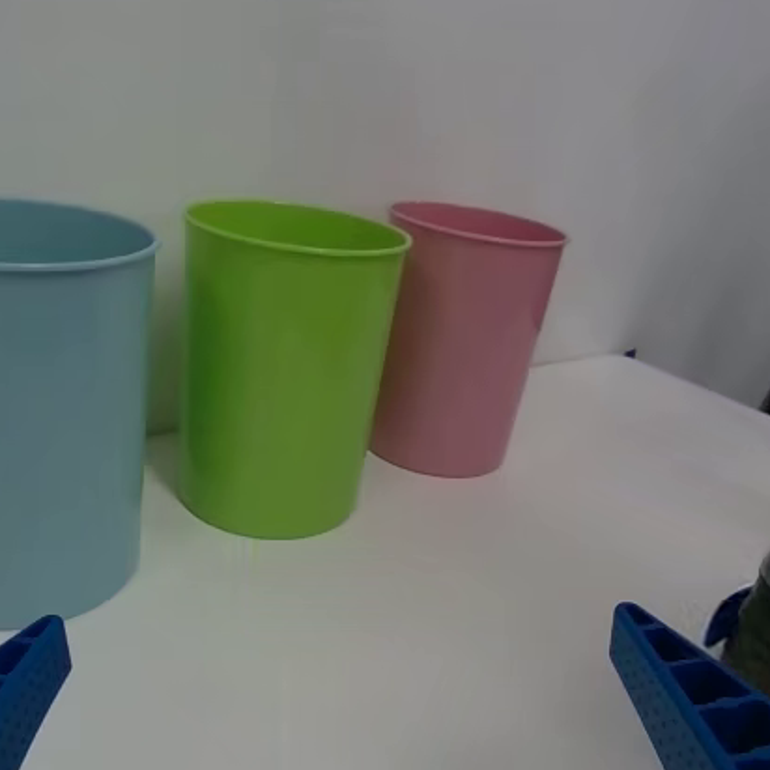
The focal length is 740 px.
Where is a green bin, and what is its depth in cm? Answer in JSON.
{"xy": [285, 374], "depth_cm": 46.9}
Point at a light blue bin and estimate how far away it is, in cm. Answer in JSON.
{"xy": [14, 421], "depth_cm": 36.3}
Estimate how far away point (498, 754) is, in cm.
38.3
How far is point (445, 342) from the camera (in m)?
0.59
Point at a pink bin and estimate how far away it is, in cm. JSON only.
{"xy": [464, 348], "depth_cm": 59.0}
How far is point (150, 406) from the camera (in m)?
0.62
